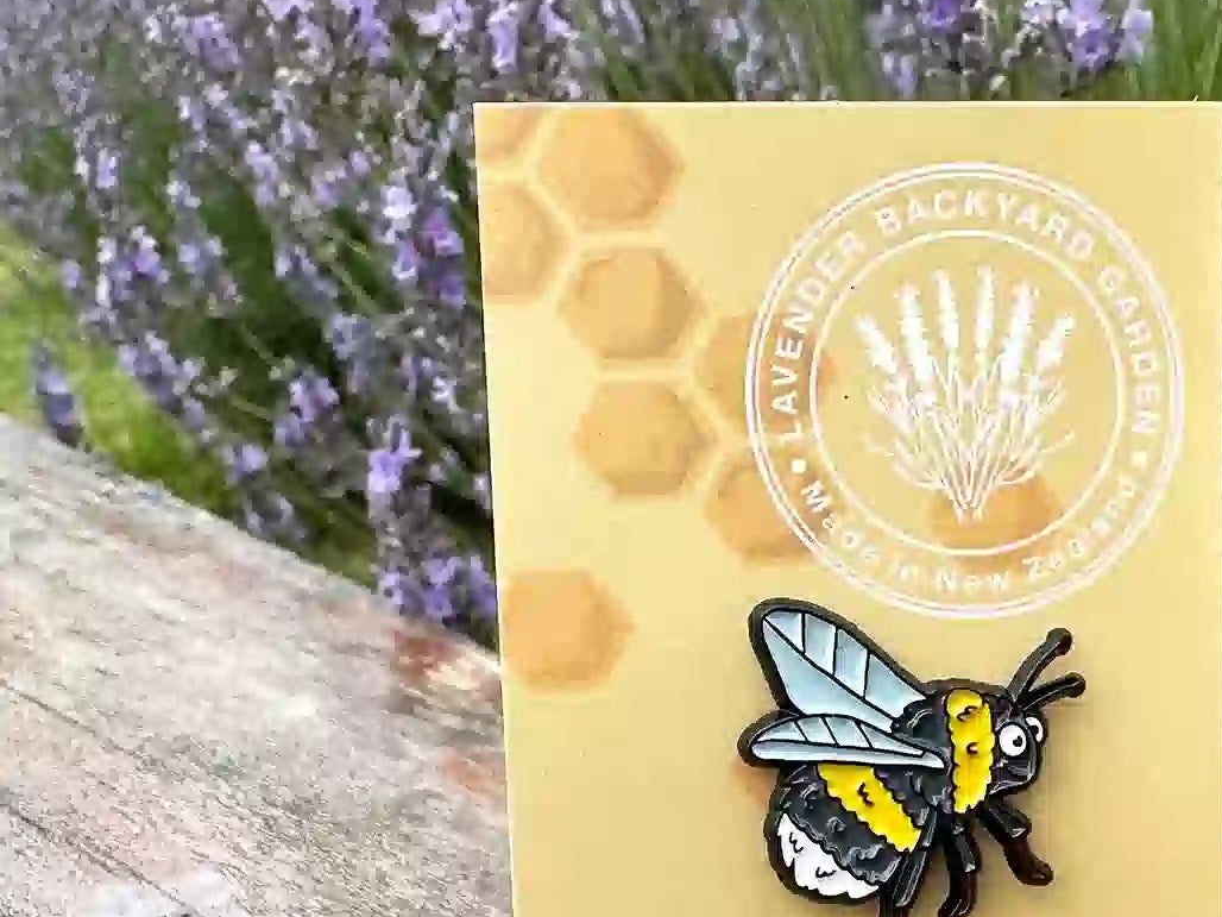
Measured side to side, is the pin badge at x=894, y=767 larger than 6 centimeters? Reply YES or NO. -> NO
